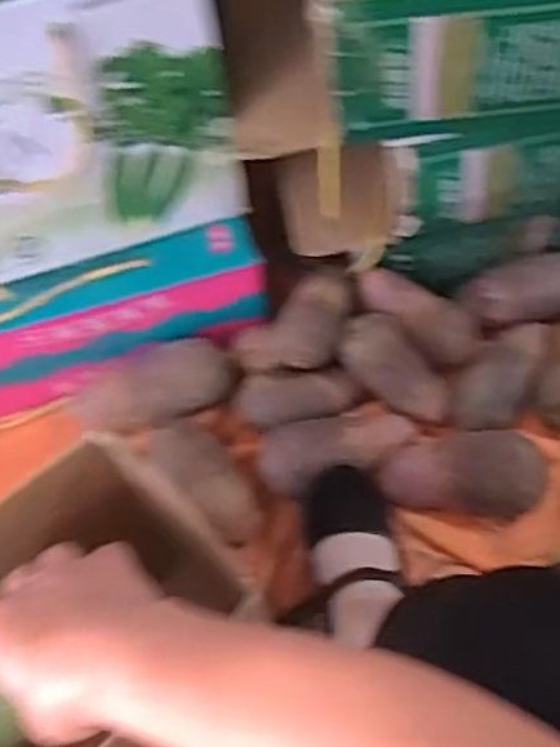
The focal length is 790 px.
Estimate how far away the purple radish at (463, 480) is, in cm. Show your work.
Opposite edges: (377, 475), (548, 475)
True size ≈ 16.9 cm
Apparent size = 548 − 377 = 171 px
Depth = focal length × true size ÷ apparent size = 790 × 16.9 ÷ 171 = 78.1 cm
